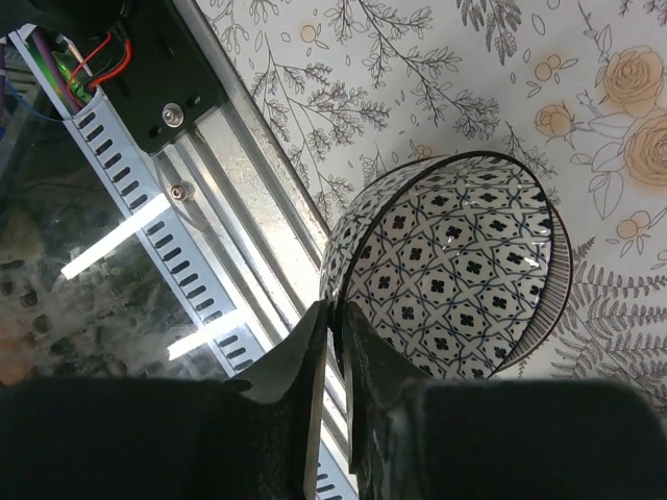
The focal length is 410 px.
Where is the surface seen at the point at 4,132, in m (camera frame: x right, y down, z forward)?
(-0.249, -0.091, 0.302)

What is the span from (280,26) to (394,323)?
182mm

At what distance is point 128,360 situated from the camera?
0.33 m

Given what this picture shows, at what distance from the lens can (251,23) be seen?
23.9 centimetres

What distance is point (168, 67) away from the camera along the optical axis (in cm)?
25.0

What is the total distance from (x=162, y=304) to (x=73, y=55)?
184 mm

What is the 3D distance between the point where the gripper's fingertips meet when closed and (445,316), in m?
0.07

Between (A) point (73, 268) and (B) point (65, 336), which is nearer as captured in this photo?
(A) point (73, 268)

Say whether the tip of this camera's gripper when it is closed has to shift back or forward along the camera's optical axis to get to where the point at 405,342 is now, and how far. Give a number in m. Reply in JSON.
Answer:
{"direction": "forward", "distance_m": 0.036}

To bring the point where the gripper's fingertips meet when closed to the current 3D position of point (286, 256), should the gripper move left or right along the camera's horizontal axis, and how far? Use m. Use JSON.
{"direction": "left", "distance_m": 0.034}

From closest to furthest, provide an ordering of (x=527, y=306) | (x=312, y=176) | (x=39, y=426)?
(x=39, y=426)
(x=527, y=306)
(x=312, y=176)

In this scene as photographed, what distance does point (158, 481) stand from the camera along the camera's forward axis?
0.03 meters

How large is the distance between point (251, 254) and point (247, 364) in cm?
8.7

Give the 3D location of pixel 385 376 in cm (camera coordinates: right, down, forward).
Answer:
(0.9, 2.3, 7.8)

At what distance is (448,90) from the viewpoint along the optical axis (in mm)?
224

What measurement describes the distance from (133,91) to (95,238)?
118 millimetres

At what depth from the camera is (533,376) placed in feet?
0.85

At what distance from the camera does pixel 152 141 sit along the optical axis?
26.7 cm

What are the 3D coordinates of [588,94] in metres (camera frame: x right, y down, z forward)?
(0.130, -0.083, 0.209)

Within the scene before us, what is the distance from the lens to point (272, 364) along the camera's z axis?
87 mm

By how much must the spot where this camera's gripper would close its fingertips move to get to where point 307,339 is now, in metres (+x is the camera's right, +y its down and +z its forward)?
(-0.007, 0.002, -0.048)

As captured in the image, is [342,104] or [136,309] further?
[136,309]

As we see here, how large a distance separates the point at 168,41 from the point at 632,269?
0.30 metres

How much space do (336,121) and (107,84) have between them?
15.3cm

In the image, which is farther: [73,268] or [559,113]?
[73,268]

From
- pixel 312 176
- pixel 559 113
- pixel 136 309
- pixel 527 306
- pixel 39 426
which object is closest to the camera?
pixel 39 426

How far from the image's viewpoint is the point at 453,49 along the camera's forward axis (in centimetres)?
21.8
